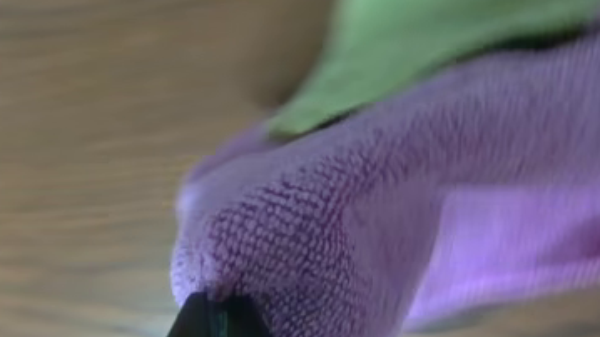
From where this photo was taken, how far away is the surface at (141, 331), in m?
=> 0.306 m, roughly.
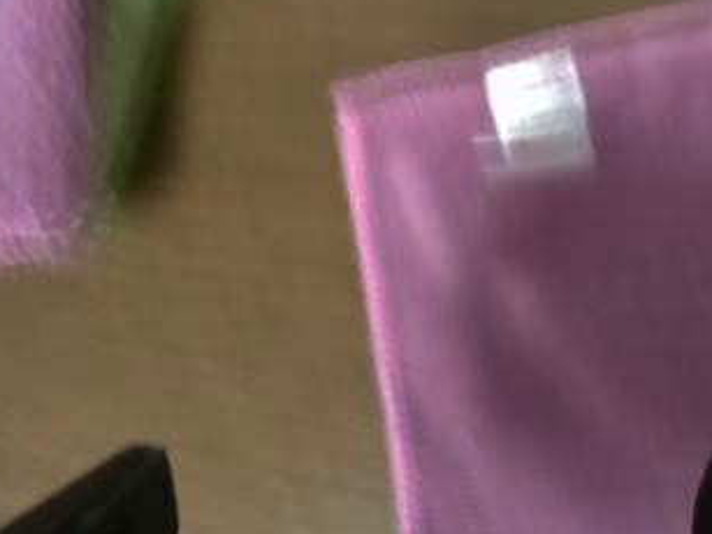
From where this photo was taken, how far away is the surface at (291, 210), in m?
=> 0.190 m, roughly.
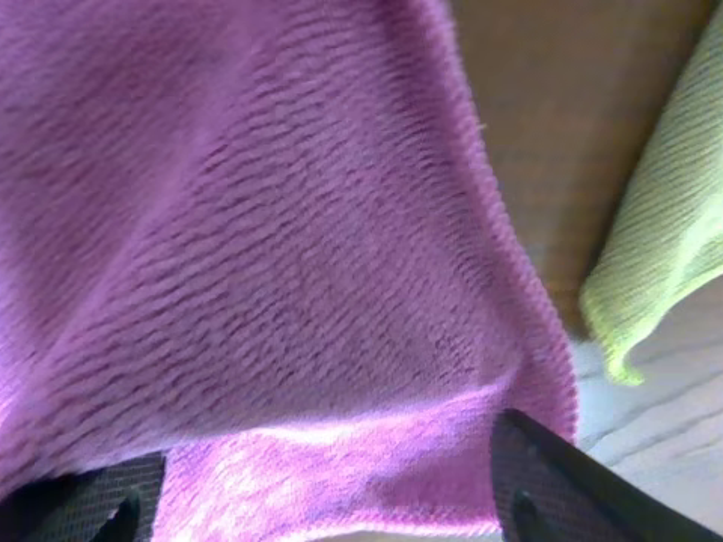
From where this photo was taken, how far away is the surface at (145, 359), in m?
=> 0.078 m, roughly.
